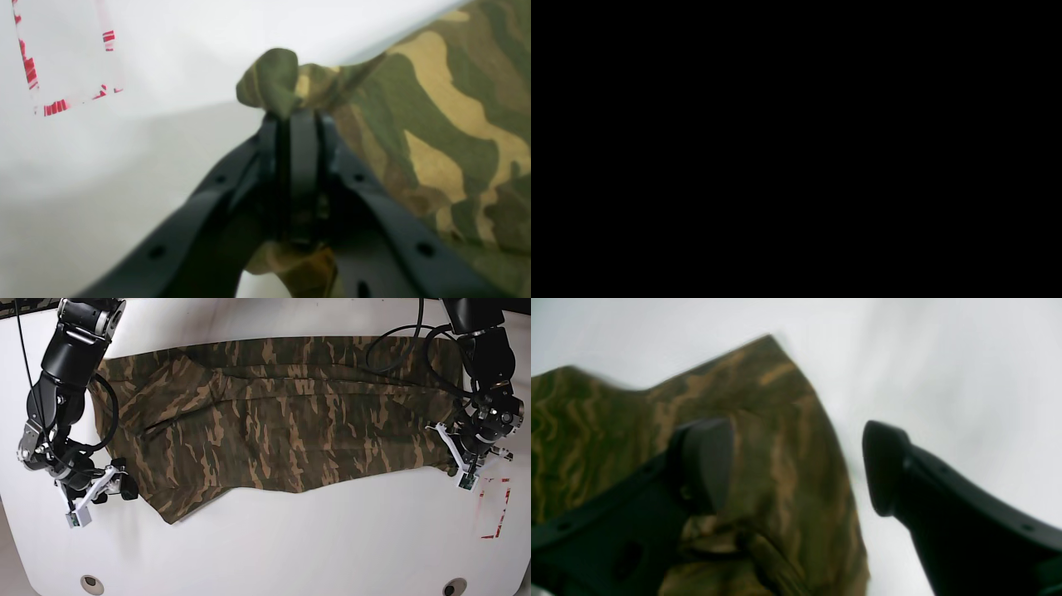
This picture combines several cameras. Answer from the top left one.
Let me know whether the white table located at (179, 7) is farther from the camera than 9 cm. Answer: yes
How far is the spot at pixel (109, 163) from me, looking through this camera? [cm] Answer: 23.3 cm
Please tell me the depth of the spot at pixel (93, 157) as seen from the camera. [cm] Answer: 23.9 cm
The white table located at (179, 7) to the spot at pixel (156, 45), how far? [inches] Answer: 1.2 in
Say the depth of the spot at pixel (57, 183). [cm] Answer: 25.4 cm
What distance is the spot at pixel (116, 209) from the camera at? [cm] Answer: 22.8 cm
